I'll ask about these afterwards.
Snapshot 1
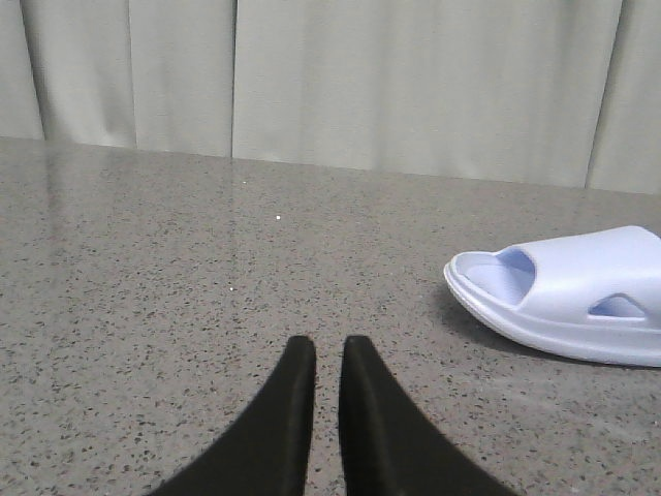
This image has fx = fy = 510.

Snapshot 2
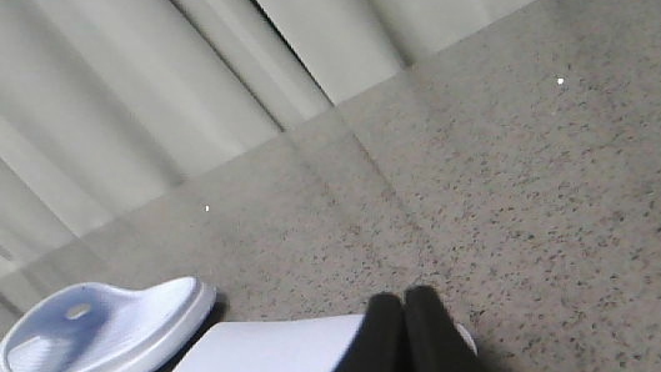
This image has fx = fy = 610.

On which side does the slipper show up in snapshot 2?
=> Left
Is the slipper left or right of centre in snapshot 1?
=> Right
